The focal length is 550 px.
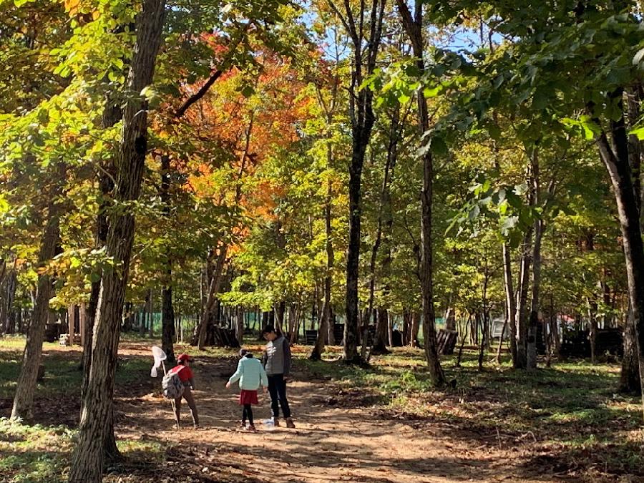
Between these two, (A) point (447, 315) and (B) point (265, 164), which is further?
(A) point (447, 315)

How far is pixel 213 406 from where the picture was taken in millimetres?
12438

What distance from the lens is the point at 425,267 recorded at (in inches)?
537

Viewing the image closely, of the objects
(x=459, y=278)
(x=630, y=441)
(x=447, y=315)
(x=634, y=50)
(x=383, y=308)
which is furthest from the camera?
(x=447, y=315)

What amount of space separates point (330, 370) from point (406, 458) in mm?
10134

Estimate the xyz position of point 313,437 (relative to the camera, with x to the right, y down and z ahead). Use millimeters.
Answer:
(-140, 3332, 9344)

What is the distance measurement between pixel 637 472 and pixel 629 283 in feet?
8.11

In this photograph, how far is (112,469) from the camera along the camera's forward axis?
6125mm

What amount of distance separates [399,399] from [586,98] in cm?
1001

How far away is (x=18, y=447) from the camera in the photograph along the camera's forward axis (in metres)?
7.45

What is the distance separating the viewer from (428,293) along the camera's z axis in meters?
13.7

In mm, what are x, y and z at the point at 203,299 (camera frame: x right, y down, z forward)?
(-7418, 3631, 34438)

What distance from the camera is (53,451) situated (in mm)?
7180

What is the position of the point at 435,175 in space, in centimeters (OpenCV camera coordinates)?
(429, -249, 2080)

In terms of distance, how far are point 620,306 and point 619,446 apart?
2560cm

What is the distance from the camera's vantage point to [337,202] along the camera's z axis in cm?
2153

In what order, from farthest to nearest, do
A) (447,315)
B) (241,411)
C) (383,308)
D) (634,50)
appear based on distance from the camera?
1. (447,315)
2. (383,308)
3. (241,411)
4. (634,50)

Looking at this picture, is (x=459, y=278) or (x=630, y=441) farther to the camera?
(x=459, y=278)

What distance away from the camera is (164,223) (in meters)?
7.04

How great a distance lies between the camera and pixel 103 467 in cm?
564

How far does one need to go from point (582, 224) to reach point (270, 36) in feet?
53.7

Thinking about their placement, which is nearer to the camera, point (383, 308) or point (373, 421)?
point (373, 421)

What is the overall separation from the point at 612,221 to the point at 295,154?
1170 cm
